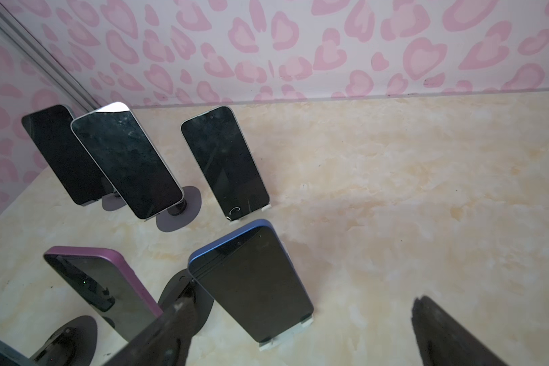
Q1. Seen through the front of a slide of this image, which side holds the black stand at (65, 355), left or right?
A1. left

Q2. From the camera's view, if a tape measure were pulled out from the purple phone at (96, 271) to reach the gripper, which way would it extend, left or right?
A2. right

Q3. To tow the blue-edged phone at (244, 269) over to the purple phone at (96, 271), which way should the robot drag it, left or right?
A3. left

